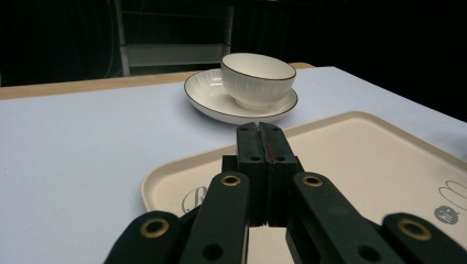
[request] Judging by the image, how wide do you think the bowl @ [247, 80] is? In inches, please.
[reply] 3.9 inches.
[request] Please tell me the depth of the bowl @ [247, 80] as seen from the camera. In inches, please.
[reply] 12.6 inches.
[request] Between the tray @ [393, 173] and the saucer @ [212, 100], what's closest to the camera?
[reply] The tray.
